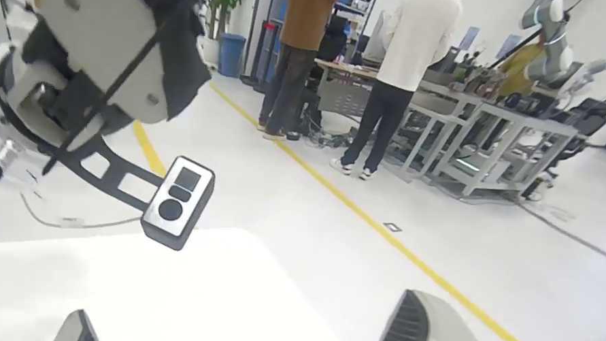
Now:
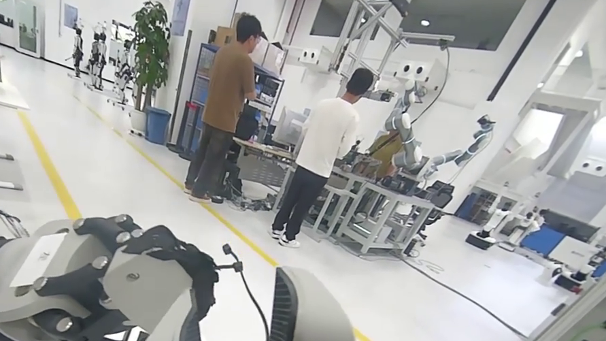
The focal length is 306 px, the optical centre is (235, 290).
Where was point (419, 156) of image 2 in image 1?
[567, 62]
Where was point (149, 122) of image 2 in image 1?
[223, 51]
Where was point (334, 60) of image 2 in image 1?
out of view
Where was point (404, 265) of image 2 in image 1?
[519, 210]
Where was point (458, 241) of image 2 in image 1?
[603, 182]
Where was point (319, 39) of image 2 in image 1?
out of view
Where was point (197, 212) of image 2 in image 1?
[270, 151]
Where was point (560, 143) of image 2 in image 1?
out of view
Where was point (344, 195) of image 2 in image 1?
[450, 123]
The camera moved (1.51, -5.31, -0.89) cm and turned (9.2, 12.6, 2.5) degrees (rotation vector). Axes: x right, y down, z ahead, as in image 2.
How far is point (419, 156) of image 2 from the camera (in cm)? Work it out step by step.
Same point in image 1: (567, 62)
Lens distortion: small
With the camera's turn undone = (567, 62) rotated by (-9.2, -12.6, -2.5) degrees = (421, 151)
Shift in y = 151 − 156 = -5 px, too small to triangulate
Estimated depth ≈ 337.2 cm
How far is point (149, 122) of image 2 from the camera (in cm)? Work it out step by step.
Same point in image 1: (223, 51)
Lens distortion: small
With the camera's turn undone = (223, 51) rotated by (-9.2, -12.6, -2.5) degrees = (150, 117)
Shift in y = 117 − 122 = -5 px, too small to triangulate
Estimated depth ≈ 485.5 cm
